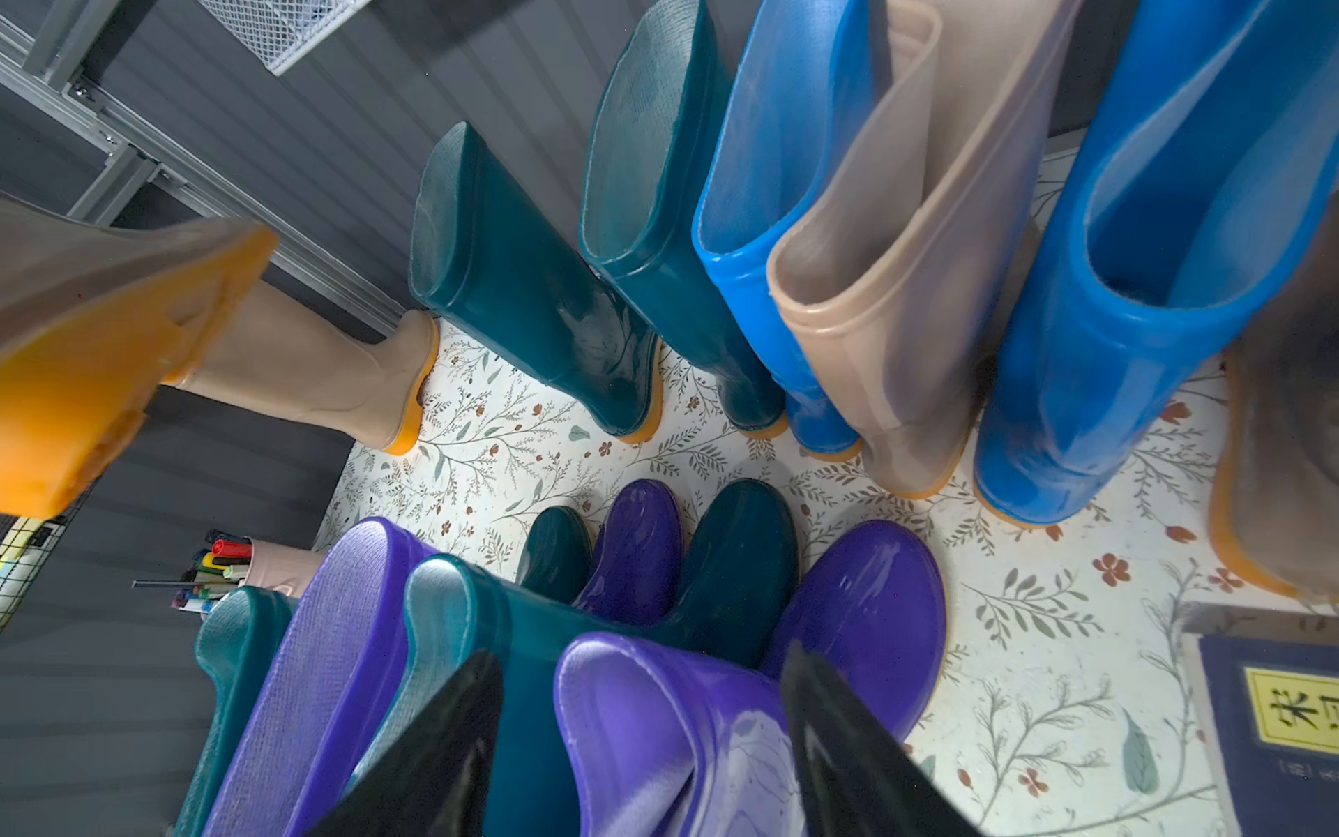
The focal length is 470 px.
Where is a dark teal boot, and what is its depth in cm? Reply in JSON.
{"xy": [499, 274], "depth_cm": 30.2}
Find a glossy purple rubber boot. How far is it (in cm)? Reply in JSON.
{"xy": [704, 722], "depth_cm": 11.6}
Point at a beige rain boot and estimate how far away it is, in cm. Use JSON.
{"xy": [286, 367], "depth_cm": 55.2}
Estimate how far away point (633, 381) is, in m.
0.46
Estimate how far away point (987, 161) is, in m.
0.14
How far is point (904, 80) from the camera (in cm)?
15.6
